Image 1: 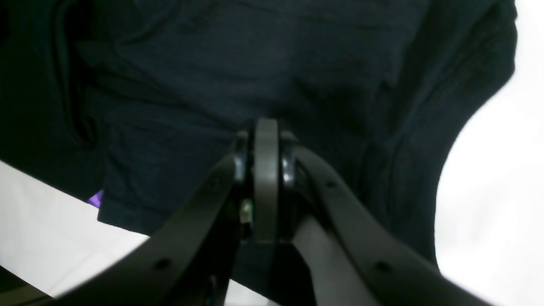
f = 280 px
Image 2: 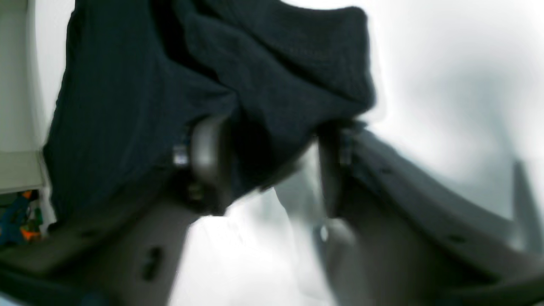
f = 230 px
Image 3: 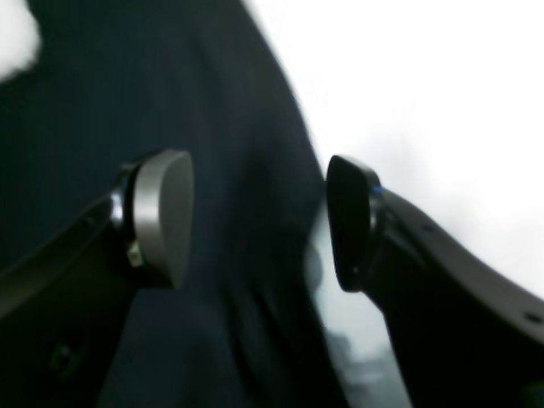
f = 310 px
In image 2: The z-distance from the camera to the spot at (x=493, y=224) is three inches.
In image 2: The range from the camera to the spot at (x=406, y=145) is four inches.
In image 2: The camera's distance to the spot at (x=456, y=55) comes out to four inches.
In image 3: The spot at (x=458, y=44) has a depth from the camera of eight inches.
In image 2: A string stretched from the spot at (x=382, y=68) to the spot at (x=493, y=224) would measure three inches.
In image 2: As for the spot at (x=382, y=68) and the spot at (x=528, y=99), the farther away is the spot at (x=382, y=68).
